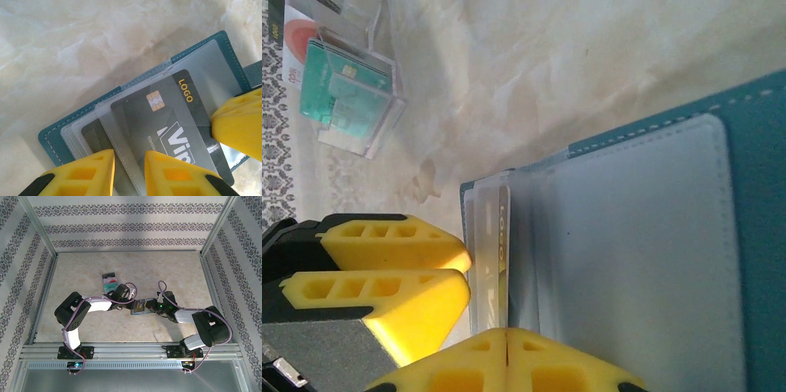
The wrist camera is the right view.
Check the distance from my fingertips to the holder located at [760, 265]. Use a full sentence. The holder located at [760, 265] is located 6.2 cm from the end effector's fingertips.
